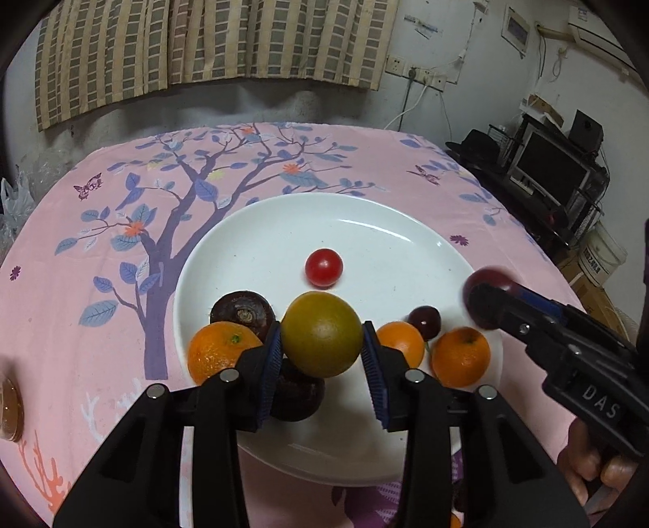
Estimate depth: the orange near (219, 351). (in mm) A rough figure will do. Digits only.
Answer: 105
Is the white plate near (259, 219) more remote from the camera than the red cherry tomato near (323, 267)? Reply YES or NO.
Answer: YES.
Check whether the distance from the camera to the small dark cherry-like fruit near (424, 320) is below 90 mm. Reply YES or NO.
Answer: NO.
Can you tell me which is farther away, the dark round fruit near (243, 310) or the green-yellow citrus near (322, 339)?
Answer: dark round fruit
